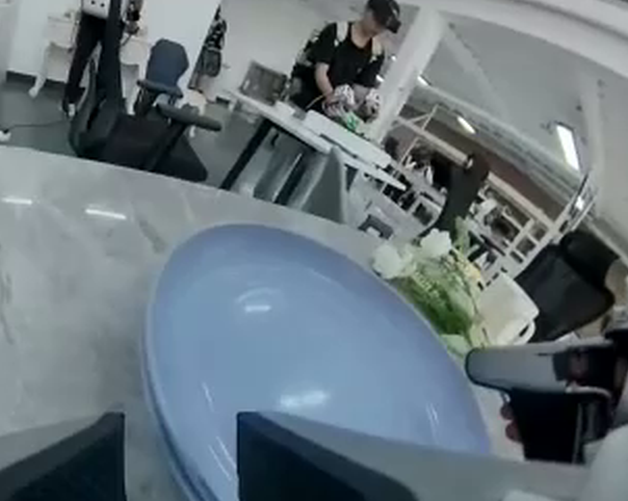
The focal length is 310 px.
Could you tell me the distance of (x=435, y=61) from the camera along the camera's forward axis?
440.2 cm

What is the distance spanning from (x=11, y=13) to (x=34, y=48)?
0.400m

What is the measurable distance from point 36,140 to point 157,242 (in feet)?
6.704

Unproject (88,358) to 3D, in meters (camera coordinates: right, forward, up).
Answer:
(-0.109, 0.124, -0.057)

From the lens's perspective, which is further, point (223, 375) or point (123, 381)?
point (223, 375)

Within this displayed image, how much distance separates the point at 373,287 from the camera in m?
0.283

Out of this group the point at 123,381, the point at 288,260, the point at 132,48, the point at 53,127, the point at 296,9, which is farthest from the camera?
the point at 296,9

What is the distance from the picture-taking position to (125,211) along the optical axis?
23.5cm

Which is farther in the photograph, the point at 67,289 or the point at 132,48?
the point at 132,48

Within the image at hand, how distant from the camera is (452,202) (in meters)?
2.188

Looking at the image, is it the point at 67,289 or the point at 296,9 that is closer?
the point at 67,289

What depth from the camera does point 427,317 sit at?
43.9 cm

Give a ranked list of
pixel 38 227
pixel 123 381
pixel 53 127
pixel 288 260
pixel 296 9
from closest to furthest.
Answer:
pixel 123 381
pixel 38 227
pixel 288 260
pixel 53 127
pixel 296 9

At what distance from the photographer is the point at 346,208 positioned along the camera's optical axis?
812 millimetres

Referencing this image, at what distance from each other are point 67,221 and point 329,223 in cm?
37.8

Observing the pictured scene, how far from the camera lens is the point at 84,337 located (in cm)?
13.0

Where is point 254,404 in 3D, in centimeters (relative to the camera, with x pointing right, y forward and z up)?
(-3.0, 17.3, -9.0)

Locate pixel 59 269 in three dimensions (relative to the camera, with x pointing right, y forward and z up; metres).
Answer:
(-0.153, 0.149, -0.011)

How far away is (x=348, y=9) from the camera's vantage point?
14.981ft

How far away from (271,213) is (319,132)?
1099 mm

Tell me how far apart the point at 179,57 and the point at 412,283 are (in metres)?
3.275

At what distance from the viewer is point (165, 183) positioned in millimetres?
310

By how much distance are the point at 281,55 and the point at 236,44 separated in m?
0.925
